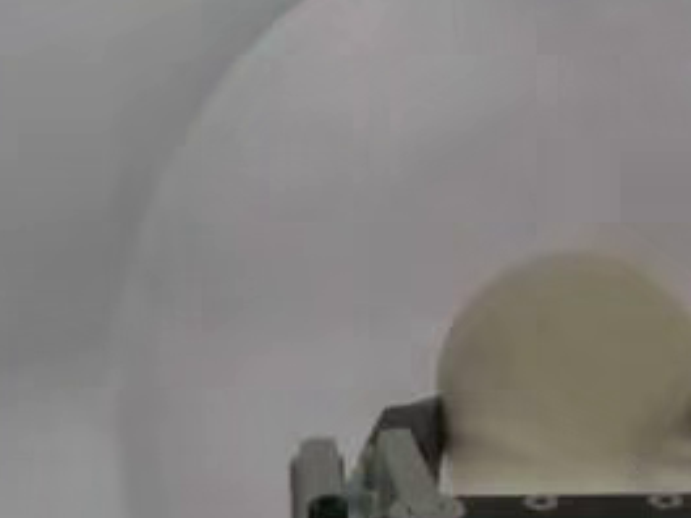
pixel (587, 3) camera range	10.5 inches.
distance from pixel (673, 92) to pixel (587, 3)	1.7 inches.
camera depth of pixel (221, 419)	11.4 inches.
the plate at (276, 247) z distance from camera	11.1 inches.
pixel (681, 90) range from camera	10.8 inches.
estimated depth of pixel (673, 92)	10.8 inches.
